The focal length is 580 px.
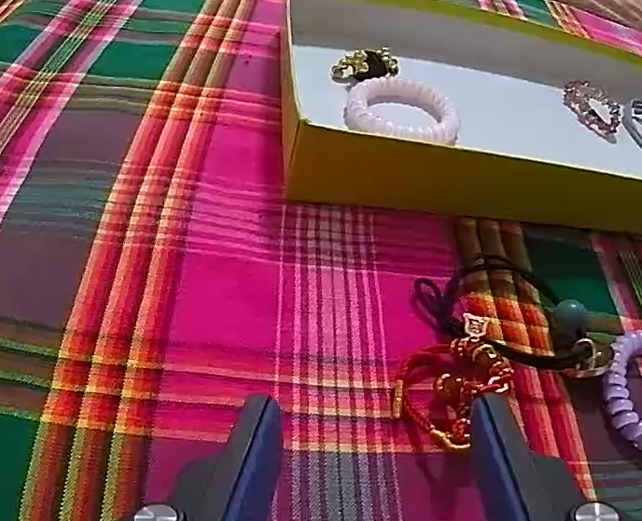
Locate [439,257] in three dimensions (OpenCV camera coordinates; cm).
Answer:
(4.3, -0.1, 20.6)

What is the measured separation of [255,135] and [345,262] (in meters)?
0.075

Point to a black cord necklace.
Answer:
(505,303)

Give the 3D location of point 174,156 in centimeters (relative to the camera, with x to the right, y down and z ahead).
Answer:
(-5.7, -4.0, 21.5)

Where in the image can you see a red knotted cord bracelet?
(451,377)

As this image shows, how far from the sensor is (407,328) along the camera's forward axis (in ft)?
0.599

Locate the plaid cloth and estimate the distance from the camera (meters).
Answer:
[34, 203], 0.186 meters

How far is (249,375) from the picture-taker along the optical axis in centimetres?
16.1

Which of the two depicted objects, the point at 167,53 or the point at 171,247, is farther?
the point at 167,53

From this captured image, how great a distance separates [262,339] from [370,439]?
0.044m

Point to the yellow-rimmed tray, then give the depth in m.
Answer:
(481, 185), 0.209 m

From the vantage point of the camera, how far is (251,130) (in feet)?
0.776

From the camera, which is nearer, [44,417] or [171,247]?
[44,417]

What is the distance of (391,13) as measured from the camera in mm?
305

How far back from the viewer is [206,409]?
0.150 meters

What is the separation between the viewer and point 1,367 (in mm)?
143

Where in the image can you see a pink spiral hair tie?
[402, 107]

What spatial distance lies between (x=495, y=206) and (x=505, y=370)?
0.079m

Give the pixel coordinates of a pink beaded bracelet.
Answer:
(593,105)

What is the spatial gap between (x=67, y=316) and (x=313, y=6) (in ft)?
0.722

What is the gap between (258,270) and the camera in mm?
187

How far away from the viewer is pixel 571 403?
172mm

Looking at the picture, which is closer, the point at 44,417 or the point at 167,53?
the point at 44,417
